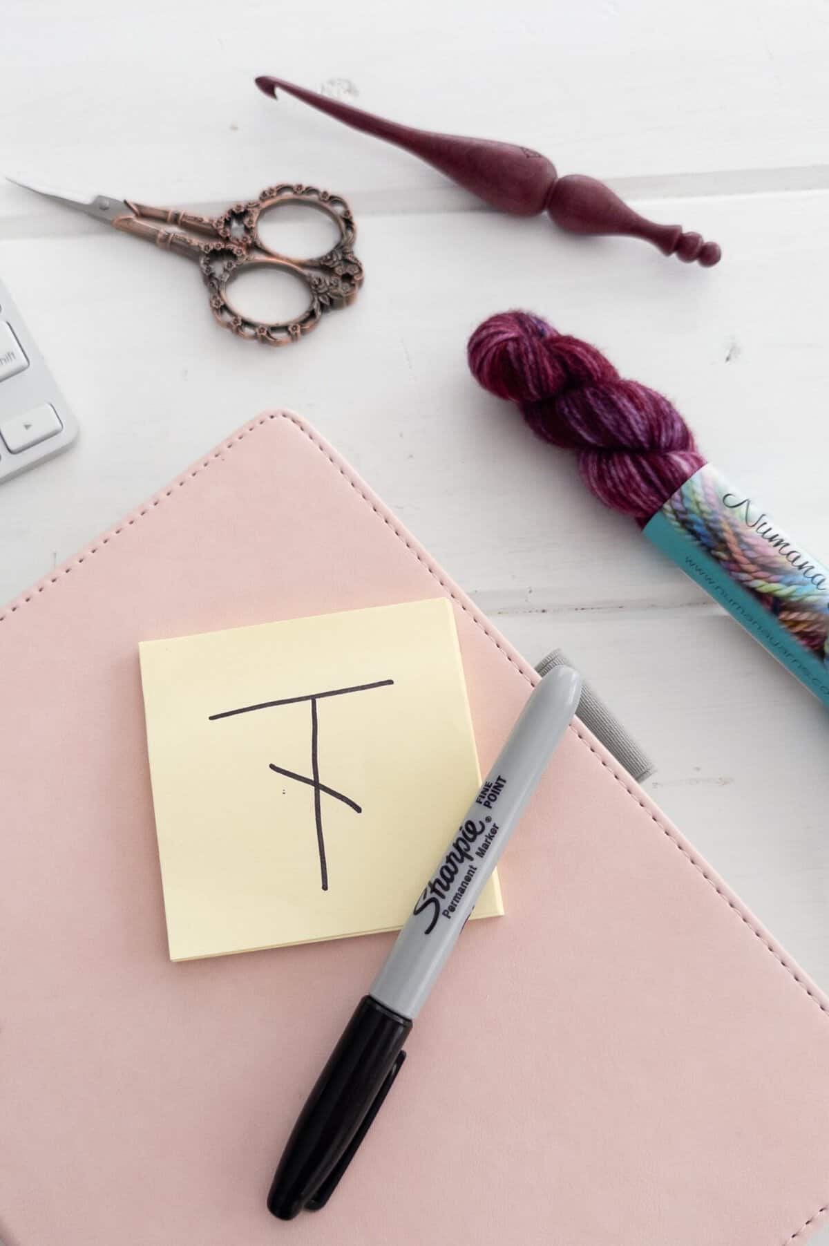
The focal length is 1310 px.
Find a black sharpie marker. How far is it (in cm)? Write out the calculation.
Location: (417, 958)
Edges: (282, 1216), (570, 670)
Apparent size = sqrt((570 - 282)^2 + (1216 - 670)^2) = 617 px
True size ≈ 13.4 cm
Depth = focal length * true size / apparent size = 1310 * 13.4 / 617 = 28.5 cm
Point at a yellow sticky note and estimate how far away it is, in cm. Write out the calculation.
Location: (307, 775)
Edges: (169, 952), (443, 598)
Apparent size = sqrt((443 - 169)^2 + (952 - 598)^2) = 448 px
True size ≈ 10.3 cm
Depth = focal length * true size / apparent size = 1310 * 10.3 / 448 = 30.1 cm
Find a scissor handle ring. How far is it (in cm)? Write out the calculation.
Location: (276, 197)
Edges: (215, 220), (352, 217)
Apparent size = sqrt((352 - 215)^2 + (220 - 217)^2) = 137 px
True size ≈ 4.1 cm
Depth = focal length * true size / apparent size = 1310 * 4.1 / 137 = 39.2 cm
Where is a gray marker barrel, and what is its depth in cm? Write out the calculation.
Location: (477, 846)
Edges: (389, 1008), (571, 669)
Apparent size = sqrt((571 - 389)^2 + (1008 - 669)^2) = 385 px
True size ≈ 8.5 cm
Depth = focal length * true size / apparent size = 1310 * 8.5 / 385 = 28.9 cm
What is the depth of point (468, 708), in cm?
30.9
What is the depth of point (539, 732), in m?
0.30
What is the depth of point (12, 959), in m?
0.29
